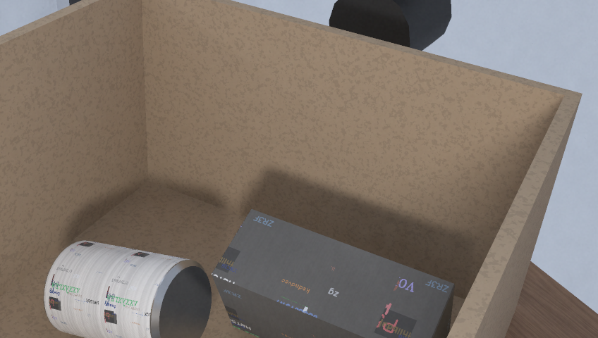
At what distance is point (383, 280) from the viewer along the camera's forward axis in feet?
1.820

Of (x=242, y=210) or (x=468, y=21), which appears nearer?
(x=242, y=210)

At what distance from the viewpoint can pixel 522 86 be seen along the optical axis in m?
0.577

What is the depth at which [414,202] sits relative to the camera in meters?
0.670

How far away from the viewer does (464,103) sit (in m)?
0.605

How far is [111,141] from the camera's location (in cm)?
72.9

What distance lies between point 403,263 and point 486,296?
1.101ft

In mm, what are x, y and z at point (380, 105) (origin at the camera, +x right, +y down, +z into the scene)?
(67, -53, 640)

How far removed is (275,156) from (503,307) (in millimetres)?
286

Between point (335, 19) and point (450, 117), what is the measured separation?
6.87 inches

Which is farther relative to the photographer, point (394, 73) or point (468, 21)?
point (468, 21)

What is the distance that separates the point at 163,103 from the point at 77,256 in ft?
0.693

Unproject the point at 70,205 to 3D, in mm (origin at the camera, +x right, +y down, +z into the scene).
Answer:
(-207, 33, 703)

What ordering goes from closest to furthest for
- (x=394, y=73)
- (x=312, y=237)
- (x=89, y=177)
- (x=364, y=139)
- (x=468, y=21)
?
(x=312, y=237) < (x=394, y=73) < (x=364, y=139) < (x=89, y=177) < (x=468, y=21)

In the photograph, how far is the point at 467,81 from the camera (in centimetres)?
59.5

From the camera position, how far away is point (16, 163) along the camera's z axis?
620mm

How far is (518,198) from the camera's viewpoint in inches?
17.60
